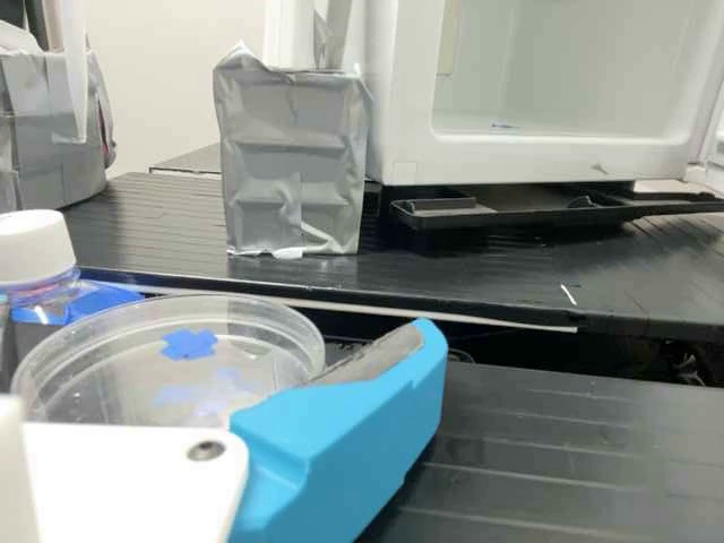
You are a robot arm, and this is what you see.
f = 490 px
[INFO] pixel 487,139 z-depth: 36.4 cm
[INFO] real distance pixel 429,156 to pixel 653,249: 18.1 cm
[INFO] nearer to lens (pixel 429,156 / pixel 670,322): Pixel 670,322
[INFO] camera range to pixel 543,379: 19.6 cm
[INFO] camera range to pixel 484,257: 33.7 cm
